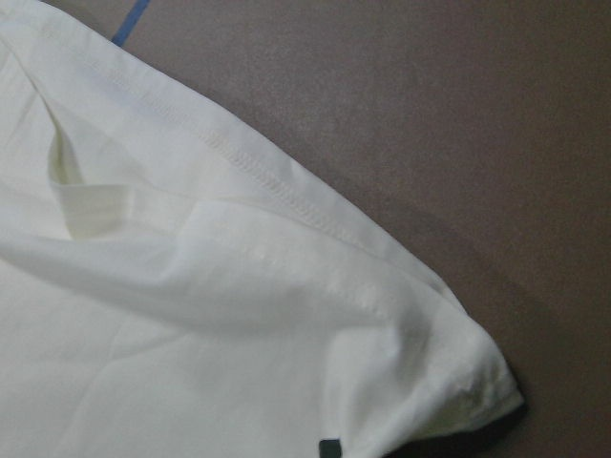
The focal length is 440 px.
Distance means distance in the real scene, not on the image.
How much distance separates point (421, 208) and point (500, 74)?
0.061 meters

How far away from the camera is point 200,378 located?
190 mm

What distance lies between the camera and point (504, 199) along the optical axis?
0.163m

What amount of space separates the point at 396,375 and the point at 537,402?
1.81 inches

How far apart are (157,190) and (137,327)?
67 mm

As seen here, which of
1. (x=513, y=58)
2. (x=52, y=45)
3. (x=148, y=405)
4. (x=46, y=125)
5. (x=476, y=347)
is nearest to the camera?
(x=476, y=347)

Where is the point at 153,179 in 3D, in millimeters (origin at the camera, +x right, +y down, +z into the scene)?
(-77, -24, 221)

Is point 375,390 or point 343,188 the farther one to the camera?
point 343,188

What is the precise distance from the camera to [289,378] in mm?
173

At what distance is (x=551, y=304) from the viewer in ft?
0.491

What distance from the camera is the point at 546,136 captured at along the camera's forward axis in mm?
162

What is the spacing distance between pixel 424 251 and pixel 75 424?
0.588 feet

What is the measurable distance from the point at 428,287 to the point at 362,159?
6.2 cm

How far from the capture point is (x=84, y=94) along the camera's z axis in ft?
0.849

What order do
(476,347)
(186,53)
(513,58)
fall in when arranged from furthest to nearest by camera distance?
(186,53) > (513,58) > (476,347)

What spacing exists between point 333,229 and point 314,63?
82 millimetres

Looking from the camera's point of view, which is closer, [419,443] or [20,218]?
[419,443]

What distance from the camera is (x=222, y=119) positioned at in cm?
21.3

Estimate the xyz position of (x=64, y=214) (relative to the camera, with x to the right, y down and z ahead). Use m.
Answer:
(-0.122, -0.007, 0.223)

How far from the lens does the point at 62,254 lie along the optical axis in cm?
20.7

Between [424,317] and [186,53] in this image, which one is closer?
[424,317]

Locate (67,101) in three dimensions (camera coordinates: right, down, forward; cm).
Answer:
(-14.3, -7.5, 26.3)

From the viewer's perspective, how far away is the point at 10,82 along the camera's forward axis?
294 millimetres
